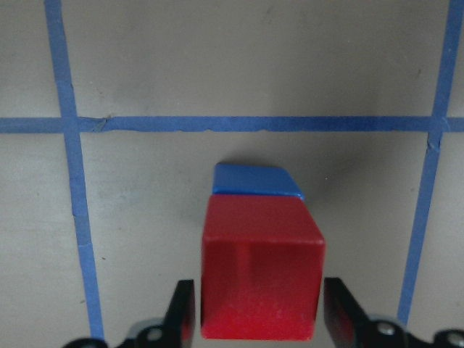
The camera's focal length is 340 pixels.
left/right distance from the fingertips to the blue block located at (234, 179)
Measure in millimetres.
left: 12
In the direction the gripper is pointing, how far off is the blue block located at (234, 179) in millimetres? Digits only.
35
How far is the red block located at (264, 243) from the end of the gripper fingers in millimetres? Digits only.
45
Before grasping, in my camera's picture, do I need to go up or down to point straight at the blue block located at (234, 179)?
up
